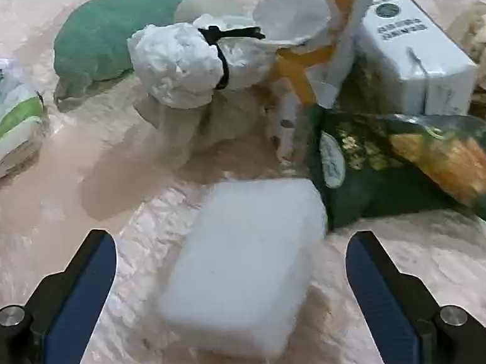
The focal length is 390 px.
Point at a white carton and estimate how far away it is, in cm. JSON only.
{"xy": [403, 30], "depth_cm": 14.5}
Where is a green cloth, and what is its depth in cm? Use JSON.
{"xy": [108, 30], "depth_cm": 24.7}
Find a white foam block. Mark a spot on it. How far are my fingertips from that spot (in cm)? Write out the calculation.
Where the fingertips would meet: pixel (227, 244), depth ≈ 12.9 cm
White foam block: pixel (240, 283), depth ≈ 11.1 cm
Ahead = object depth − fingertip depth = 11.1 − 12.9 = -1.8 cm
Right of the fingertips ≈ 0.4 cm
Down from the fingertips ≈ 0.7 cm
Total distance = √(ahead² + right² + down²) = √((-1.8)² + 0.4² + 0.7²) = 2.0 cm
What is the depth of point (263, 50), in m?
0.152
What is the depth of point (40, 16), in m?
0.373
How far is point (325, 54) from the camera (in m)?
0.150
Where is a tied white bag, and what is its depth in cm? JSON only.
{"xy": [190, 63], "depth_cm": 14.2}
